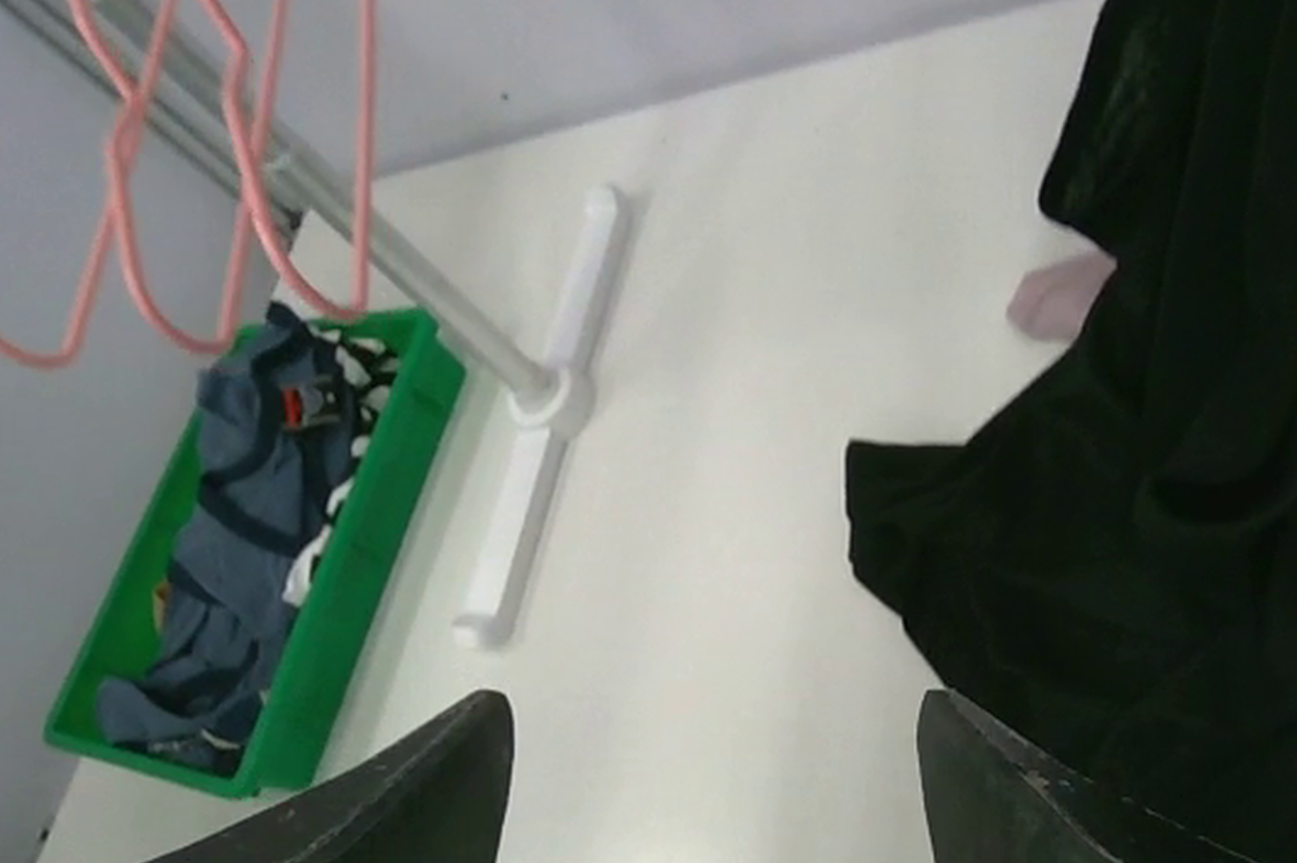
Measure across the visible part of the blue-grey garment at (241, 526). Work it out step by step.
Real size ≈ 32.4 cm
Edge pixels: (168, 756), (306, 324)
Apparent size = √((306 − 168)² + (756 − 324)²) = 454 px
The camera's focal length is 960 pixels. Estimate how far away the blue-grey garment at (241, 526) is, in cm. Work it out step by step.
Distance from the camera = focal length × real size / apparent size = 960 × 32.4 / 454 = 68.5 cm
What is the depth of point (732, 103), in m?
0.746
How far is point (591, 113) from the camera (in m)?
0.822
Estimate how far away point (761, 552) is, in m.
0.569
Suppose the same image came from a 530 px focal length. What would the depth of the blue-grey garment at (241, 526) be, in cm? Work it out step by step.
Distance from the camera = focal length × real size / apparent size = 530 × 32.4 / 454 = 37.8 cm
